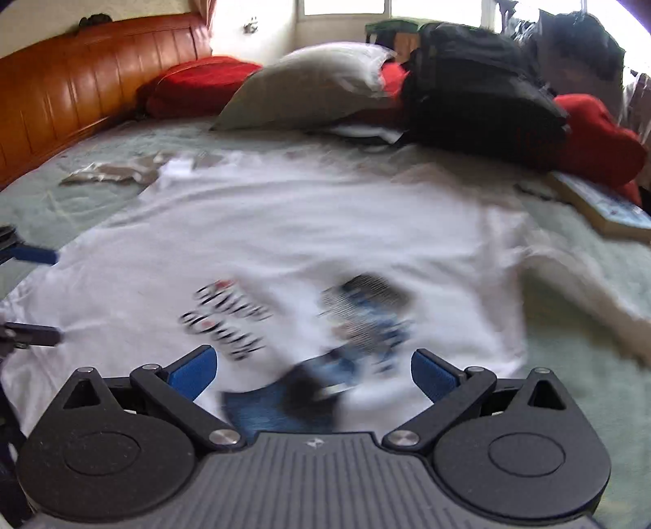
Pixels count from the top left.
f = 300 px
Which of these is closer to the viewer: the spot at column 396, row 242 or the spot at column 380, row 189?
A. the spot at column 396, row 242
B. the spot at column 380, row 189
A
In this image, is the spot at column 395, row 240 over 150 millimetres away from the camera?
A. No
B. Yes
B
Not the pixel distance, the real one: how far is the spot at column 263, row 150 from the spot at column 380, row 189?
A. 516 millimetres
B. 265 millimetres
B
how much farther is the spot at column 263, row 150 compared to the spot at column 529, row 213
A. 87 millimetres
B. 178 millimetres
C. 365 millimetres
B
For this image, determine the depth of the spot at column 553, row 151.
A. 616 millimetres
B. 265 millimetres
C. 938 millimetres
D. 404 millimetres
D
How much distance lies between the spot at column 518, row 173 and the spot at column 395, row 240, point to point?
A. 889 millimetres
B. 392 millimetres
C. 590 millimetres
B
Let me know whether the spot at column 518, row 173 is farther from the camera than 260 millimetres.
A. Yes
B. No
A
